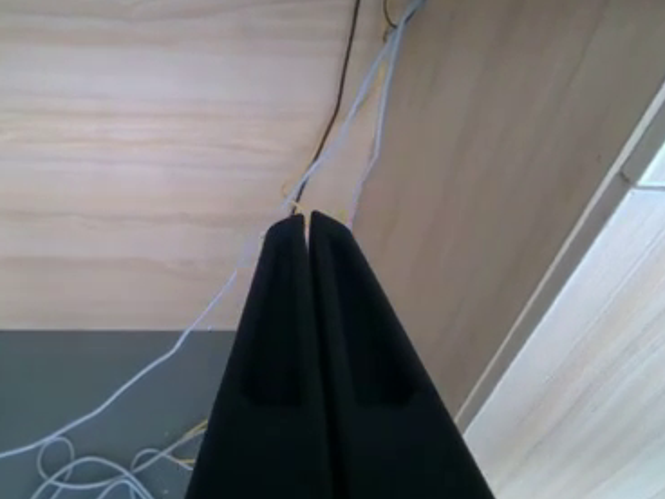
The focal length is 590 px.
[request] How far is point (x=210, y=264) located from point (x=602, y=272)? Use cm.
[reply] 75.9 centimeters or so.
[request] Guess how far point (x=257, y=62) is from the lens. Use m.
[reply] Roughly 0.827 meters.
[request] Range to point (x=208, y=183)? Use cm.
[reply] That's 96.5 centimeters.
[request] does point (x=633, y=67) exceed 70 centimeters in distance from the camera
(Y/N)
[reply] N.
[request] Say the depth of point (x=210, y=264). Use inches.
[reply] Estimated at 43.2 inches.
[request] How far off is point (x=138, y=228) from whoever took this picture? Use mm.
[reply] Roughly 1014 millimeters from the viewpoint.
